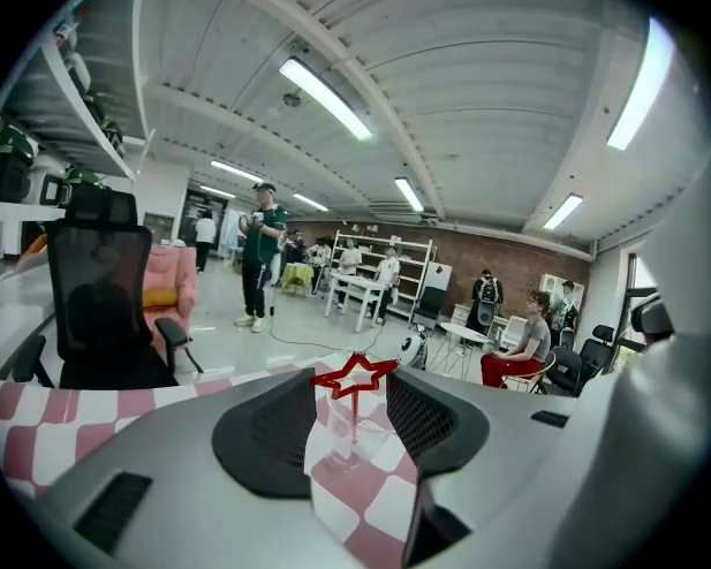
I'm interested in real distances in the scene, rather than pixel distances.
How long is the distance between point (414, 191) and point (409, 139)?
3.351 feet

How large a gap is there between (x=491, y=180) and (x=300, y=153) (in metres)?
3.442

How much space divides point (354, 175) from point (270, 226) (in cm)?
266.1

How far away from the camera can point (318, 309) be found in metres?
3.414

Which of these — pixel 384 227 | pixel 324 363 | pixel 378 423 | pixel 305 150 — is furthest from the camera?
pixel 384 227

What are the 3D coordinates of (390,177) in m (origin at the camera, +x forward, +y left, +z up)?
(3.212, -0.722, 2.195)

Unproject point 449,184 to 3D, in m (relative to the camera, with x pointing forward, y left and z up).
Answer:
(2.775, -1.783, 1.865)

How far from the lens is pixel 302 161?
2911 mm

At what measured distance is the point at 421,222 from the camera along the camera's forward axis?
14.527ft

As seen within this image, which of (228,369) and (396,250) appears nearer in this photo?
(228,369)

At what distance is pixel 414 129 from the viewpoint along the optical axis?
1.739m

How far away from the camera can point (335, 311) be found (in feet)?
11.635

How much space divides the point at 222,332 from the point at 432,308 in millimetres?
3686

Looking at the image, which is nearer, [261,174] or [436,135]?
[436,135]

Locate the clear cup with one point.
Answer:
(348, 444)

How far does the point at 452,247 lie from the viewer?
4.089 meters

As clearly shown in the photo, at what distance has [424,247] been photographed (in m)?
4.053

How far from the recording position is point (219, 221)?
461.4cm
